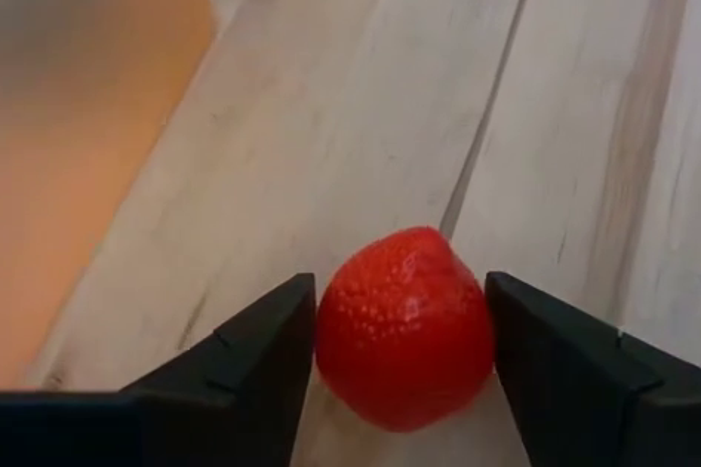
I'm about to grab the small red strawberry. How wide is it in cm? 3.6
what depth is the small red strawberry at
Use cm. 9.1
